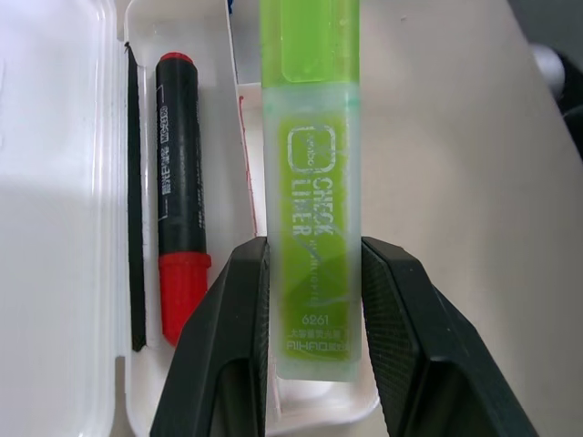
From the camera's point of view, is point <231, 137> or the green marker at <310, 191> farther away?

point <231, 137>

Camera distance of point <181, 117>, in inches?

approximately 5.9 in

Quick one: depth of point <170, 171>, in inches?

approximately 5.5 in

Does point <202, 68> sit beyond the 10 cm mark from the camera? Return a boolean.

true

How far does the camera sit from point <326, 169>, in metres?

approximately 0.086 m

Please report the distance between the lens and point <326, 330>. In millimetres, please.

approximately 95 mm

